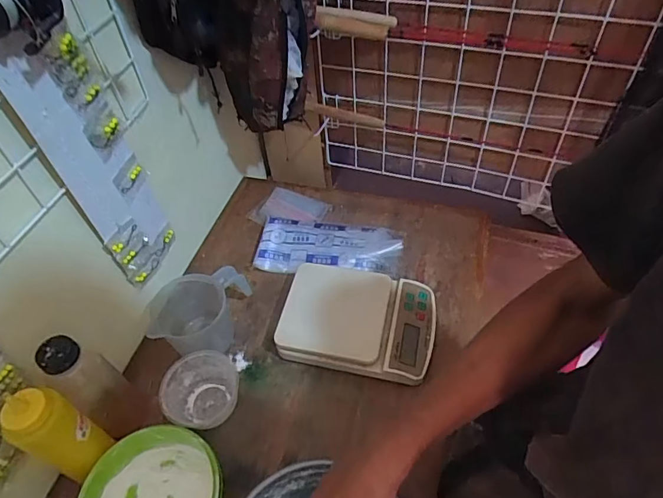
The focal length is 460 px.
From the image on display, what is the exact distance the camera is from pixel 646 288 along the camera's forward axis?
0.278 m

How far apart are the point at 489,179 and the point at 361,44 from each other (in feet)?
1.089

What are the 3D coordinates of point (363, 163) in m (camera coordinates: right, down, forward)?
(0.064, -0.170, 0.922)

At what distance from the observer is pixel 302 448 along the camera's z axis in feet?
2.009

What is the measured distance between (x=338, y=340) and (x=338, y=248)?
6.91 inches

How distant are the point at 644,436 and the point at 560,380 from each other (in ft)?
0.407

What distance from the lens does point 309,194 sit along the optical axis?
89.8 cm

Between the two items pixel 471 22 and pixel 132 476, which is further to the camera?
pixel 471 22

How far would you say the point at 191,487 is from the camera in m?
0.561

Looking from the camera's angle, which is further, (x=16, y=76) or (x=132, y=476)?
(x=132, y=476)

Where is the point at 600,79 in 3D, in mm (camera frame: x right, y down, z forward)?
(376, -237, 646)

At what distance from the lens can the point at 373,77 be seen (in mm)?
776

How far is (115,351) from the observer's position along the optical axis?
691mm

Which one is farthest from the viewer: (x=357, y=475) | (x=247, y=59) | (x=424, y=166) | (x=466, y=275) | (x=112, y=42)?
(x=424, y=166)

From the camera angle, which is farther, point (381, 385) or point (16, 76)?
point (381, 385)

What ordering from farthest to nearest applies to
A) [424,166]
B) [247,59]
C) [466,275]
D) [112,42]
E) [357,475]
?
[424,166] > [466,275] > [247,59] > [112,42] > [357,475]

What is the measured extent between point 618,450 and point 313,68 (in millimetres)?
647

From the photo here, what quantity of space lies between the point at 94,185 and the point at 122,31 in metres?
0.198

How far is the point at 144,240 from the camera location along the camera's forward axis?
2.082ft

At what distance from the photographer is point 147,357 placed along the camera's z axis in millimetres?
677

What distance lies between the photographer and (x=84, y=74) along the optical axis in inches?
18.85

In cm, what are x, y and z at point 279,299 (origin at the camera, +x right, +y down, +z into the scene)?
(-8.4, 8.2, 75.0)

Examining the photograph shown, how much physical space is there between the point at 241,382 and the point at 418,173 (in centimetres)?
51.0
